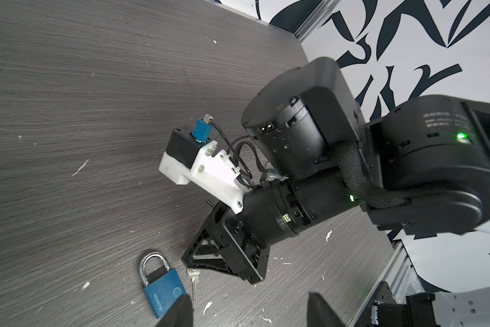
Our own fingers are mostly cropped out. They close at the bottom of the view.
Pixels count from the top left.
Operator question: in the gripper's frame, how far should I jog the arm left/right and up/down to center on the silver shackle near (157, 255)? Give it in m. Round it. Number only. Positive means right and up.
-0.11, -0.10
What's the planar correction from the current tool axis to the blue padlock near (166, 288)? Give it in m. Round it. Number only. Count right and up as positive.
-0.09, -0.12
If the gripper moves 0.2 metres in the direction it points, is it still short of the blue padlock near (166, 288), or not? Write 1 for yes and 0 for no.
0
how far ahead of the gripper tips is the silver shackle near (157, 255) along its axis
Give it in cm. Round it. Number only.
14
